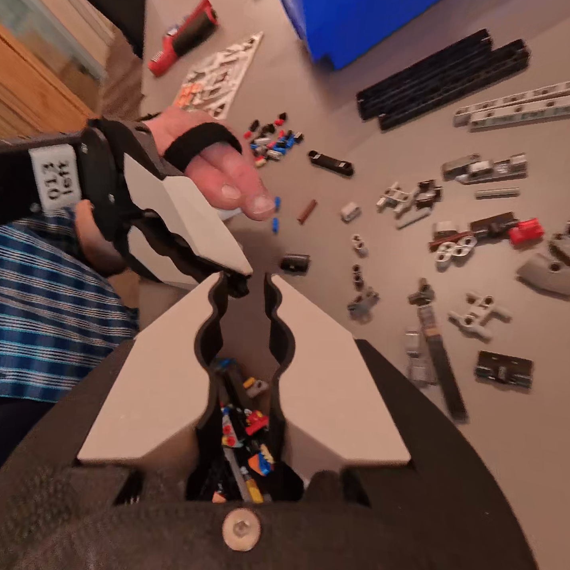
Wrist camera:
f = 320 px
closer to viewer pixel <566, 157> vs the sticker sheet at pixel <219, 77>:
pixel <566, 157>
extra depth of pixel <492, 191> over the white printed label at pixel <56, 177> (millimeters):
36
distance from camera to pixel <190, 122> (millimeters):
207
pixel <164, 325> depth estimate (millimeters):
95
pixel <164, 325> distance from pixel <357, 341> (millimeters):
58
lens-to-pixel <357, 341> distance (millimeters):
97
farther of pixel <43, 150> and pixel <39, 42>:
pixel <39, 42>
